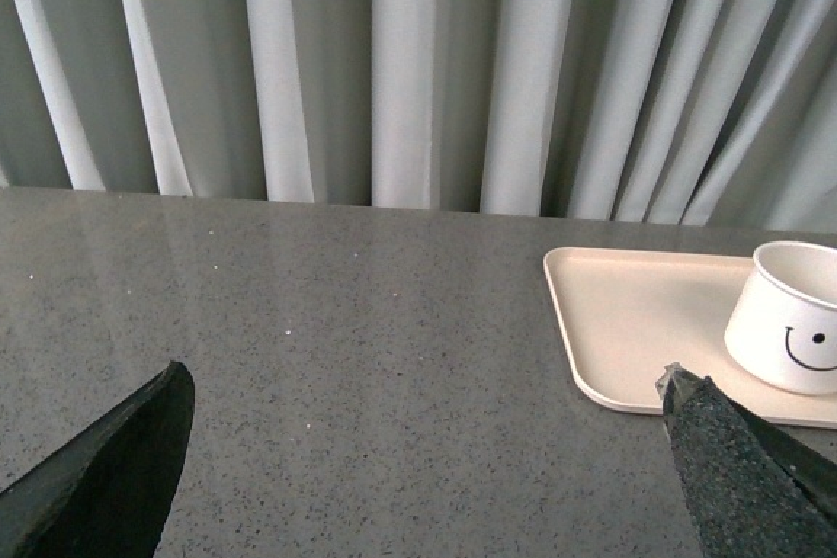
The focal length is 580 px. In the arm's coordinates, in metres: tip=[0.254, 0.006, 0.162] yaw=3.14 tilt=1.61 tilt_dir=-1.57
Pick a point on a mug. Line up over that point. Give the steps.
Mug: pixel (788, 318)
Going straight down, the gripper lands: below the picture
Offset right in the picture: about 0.282 m
Offset up in the picture: about 0.248 m
Picture right, in the arm's axes = (cos(yaw), sin(yaw)) = (cos(3.14), sin(3.14)) = (-1.000, 0.002)
Picture up, in the arm's axes = (-sin(yaw), cos(yaw)) = (-0.002, -1.000)
Move = offset right * picture right + offset up * picture up = 0.282 * (-1.000, 0.002) + 0.248 * (-0.002, -1.000) = (-0.282, -0.247) m
New position = tip + move = (0.254, 0.006) + (-0.282, -0.247) = (-0.028, -0.241) m
Distance to move = sqrt((-0.282)^2 + (-0.247)^2) = 0.375 m
Lined up already (within 0.02 m)? 0.375 >= 0.02, so no
